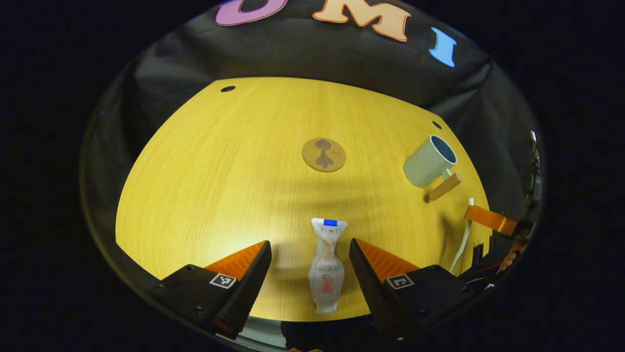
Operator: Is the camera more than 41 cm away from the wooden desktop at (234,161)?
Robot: No.
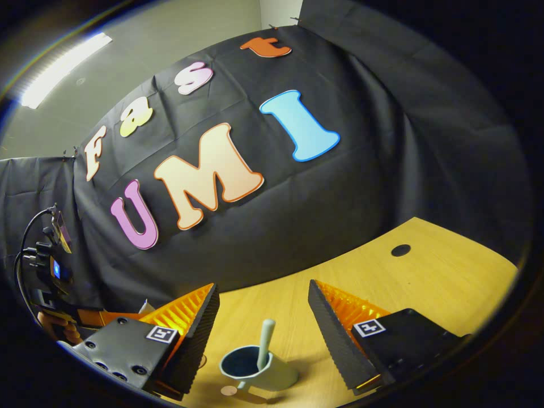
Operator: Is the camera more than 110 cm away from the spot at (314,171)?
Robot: No.
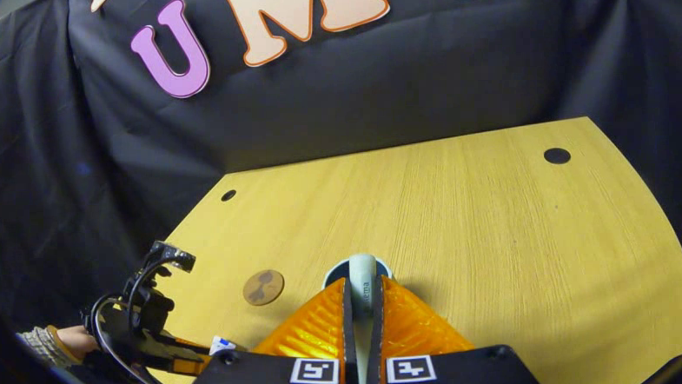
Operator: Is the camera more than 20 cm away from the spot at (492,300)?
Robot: Yes.
